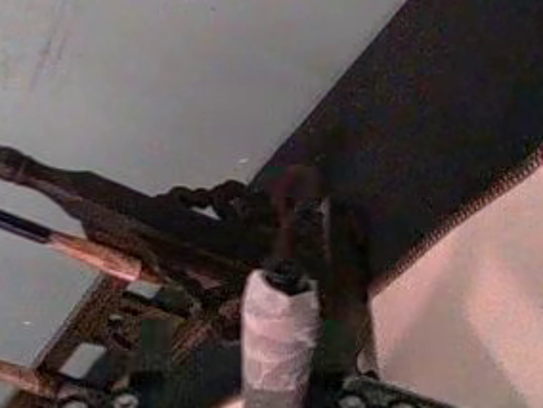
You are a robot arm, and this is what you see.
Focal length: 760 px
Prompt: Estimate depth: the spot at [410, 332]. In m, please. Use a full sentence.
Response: In this image, the depth of the spot at [410, 332] is roughly 0.303 meters.

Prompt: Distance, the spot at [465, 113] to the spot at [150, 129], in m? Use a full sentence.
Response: The straight-line distance between the spot at [465, 113] and the spot at [150, 129] is 0.231 meters.

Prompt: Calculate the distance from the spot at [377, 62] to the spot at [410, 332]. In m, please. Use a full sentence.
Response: The estimated distance from the spot at [410, 332] to the spot at [377, 62] is 0.163 meters.

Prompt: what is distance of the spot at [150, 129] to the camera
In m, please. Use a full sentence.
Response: The camera is separated from the spot at [150, 129] by 0.487 meters.

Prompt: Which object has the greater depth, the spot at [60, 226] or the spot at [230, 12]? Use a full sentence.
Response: Between the spot at [230, 12] and the spot at [60, 226], the one that lies farther from the camera is the spot at [60, 226].

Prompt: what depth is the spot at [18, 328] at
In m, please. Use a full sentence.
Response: The camera depth at the spot at [18, 328] is 0.686 meters.

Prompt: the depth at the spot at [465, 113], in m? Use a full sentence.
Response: The spot at [465, 113] lies at roughly 0.321 meters from the camera.

